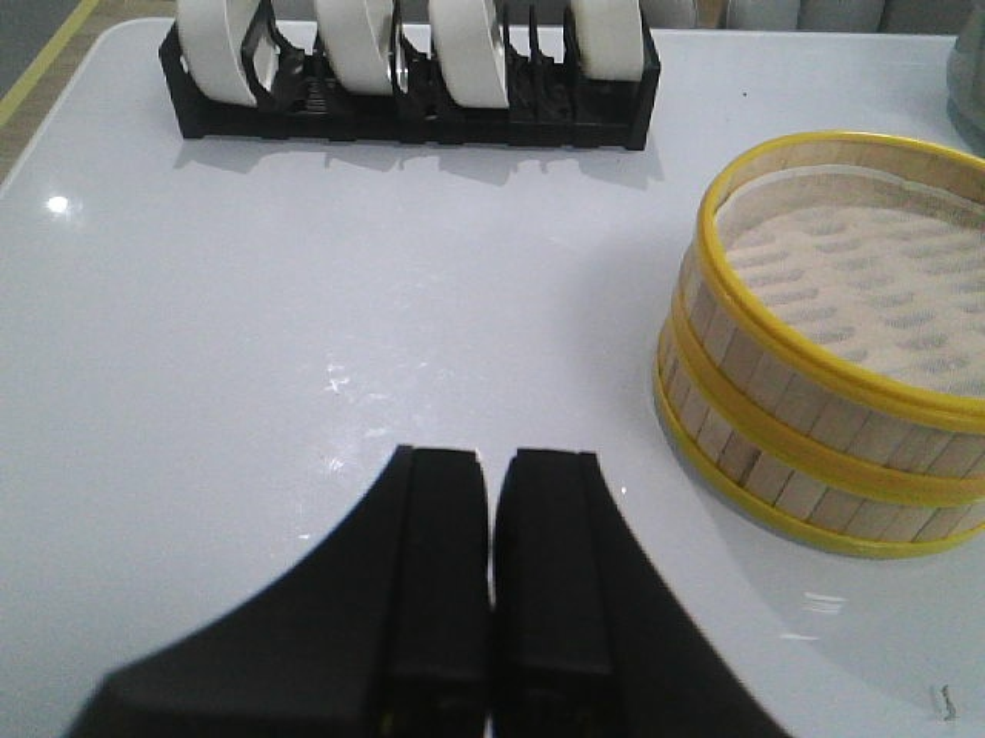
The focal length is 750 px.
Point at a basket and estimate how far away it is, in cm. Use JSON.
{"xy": [819, 375], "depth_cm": 33.9}
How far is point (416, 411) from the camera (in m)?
0.466
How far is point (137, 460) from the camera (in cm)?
43.5
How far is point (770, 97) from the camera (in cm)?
73.3
